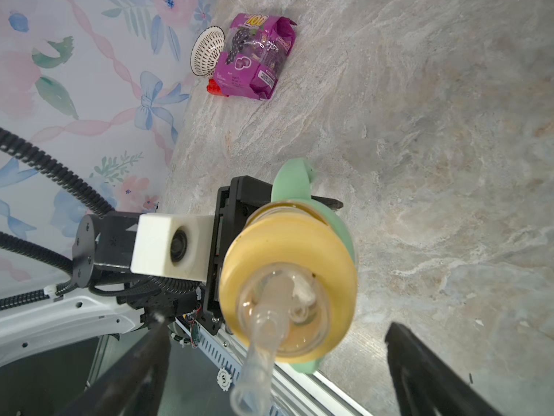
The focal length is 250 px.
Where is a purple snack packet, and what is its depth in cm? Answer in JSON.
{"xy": [259, 41], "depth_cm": 48.4}
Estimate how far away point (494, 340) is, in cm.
30.3
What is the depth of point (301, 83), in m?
0.498
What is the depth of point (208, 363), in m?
0.528
